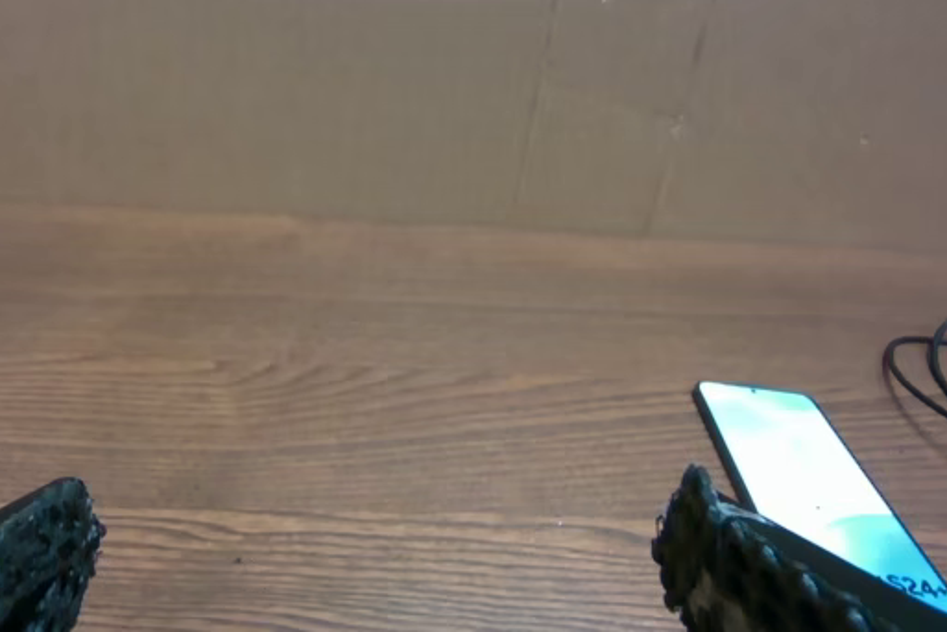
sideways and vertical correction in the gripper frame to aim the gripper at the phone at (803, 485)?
right 228 mm / down 162 mm
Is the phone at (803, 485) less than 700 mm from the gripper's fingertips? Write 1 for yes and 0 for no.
1
